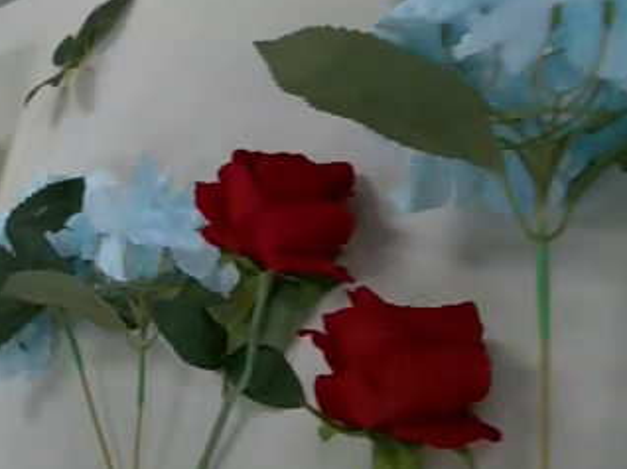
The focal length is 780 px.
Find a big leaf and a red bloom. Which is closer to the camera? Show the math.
Big leaf: pixel (393, 91), depth ≈ 30.3 cm
Red bloom: pixel (271, 209), depth ≈ 38.7 cm
Depths: 30.3 < 38.7
Closer to the camera: big leaf
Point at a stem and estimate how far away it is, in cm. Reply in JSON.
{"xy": [265, 284], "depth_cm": 43.2}
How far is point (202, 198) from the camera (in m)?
0.423
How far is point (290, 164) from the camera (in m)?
0.408
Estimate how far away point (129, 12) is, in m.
0.705
